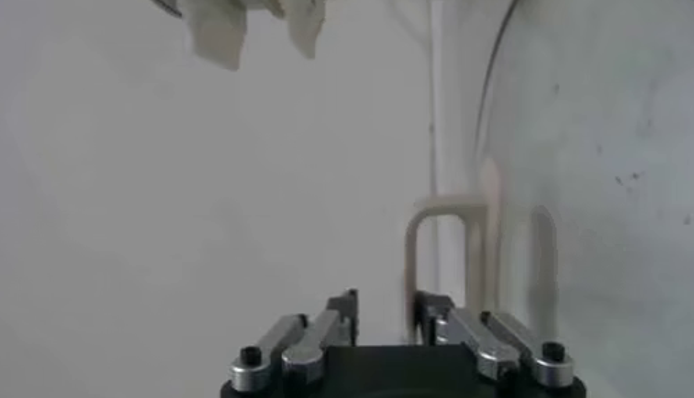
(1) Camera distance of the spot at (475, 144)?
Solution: About 350 mm.
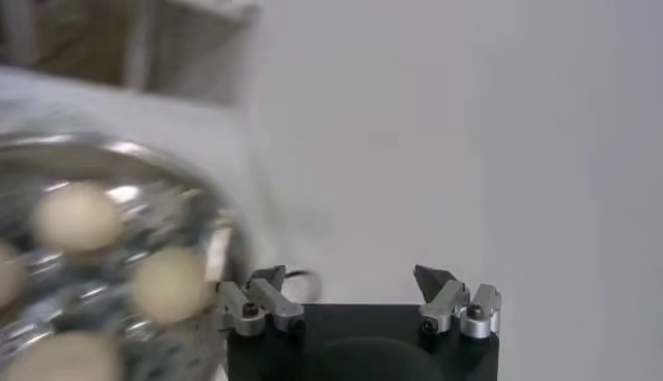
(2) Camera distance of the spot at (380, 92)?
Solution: About 448 mm.
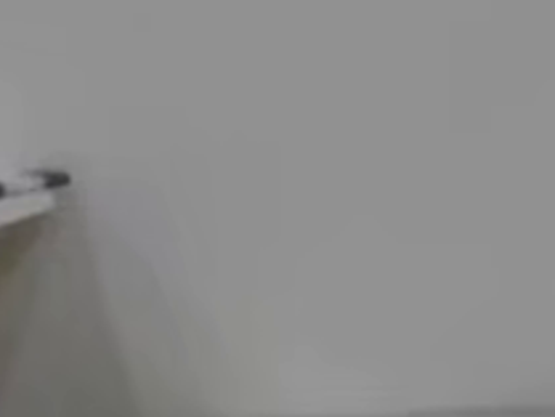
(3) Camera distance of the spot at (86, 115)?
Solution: About 758 mm.
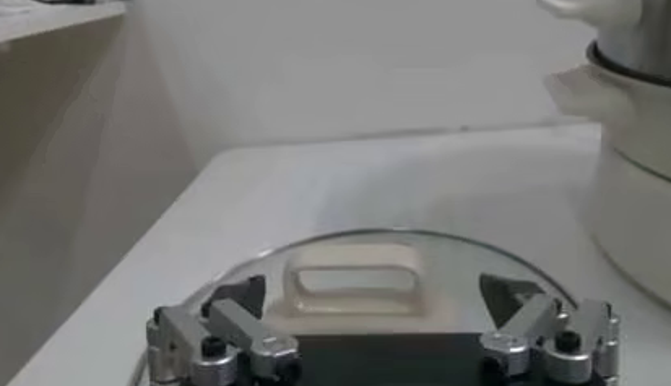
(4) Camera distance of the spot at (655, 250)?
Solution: About 325 mm.
